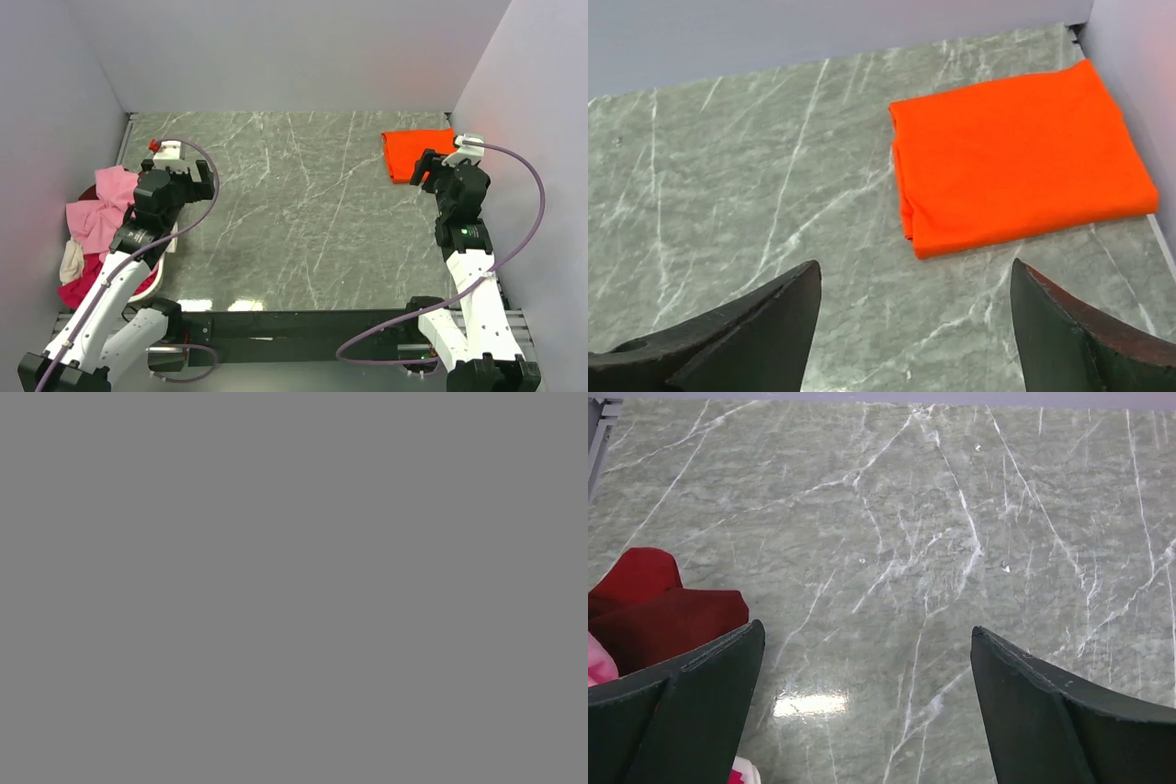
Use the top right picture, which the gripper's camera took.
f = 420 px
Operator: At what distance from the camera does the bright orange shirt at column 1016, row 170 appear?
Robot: Its depth is about 43.2cm.
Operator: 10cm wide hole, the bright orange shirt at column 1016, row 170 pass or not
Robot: No
